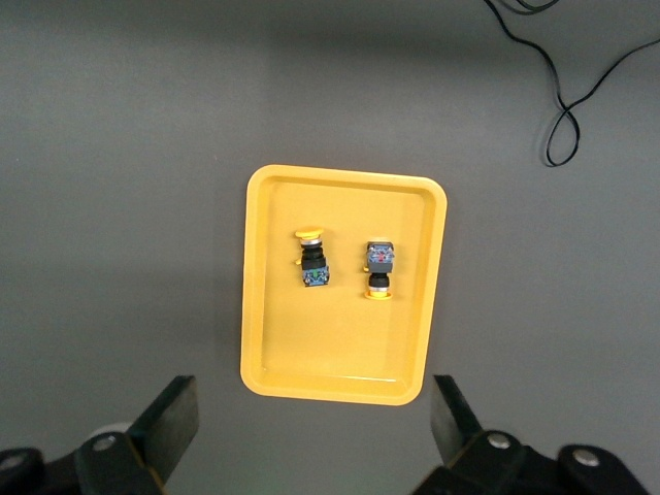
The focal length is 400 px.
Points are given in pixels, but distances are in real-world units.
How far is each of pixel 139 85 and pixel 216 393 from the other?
460 millimetres

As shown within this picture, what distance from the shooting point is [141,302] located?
0.592 meters

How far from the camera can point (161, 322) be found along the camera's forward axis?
1.959ft

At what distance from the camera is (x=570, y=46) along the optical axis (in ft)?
1.685

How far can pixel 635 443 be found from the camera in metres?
0.623

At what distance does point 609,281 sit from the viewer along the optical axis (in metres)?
0.573

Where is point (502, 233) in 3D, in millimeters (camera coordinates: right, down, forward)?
(240, -22, 562)

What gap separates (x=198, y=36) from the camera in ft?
1.703

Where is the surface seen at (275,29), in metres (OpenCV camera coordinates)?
(-0.074, -0.286, 0.516)

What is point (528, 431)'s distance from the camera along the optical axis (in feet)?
2.040

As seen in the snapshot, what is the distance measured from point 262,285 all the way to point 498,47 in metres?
0.450

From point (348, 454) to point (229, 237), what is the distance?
0.391 meters

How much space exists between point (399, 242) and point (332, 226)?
9.8cm

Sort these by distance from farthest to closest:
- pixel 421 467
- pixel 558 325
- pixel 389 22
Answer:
1. pixel 421 467
2. pixel 558 325
3. pixel 389 22

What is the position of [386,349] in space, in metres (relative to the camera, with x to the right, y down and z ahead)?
(0.080, 0.150, 0.597)

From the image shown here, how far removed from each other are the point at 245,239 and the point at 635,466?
0.704 m

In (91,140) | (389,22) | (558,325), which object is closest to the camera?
(389,22)

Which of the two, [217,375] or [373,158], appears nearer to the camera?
[373,158]

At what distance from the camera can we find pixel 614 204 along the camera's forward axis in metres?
0.551

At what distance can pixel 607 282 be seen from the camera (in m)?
0.573

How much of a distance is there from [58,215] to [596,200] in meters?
0.762

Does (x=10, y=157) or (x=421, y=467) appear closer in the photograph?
(x=10, y=157)
